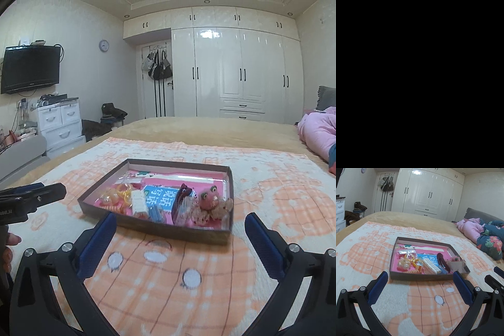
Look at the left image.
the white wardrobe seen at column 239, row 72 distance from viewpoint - 2.09 metres
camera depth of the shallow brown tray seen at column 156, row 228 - 0.24 metres
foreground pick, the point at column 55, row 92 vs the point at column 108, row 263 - the point at column 108, row 263
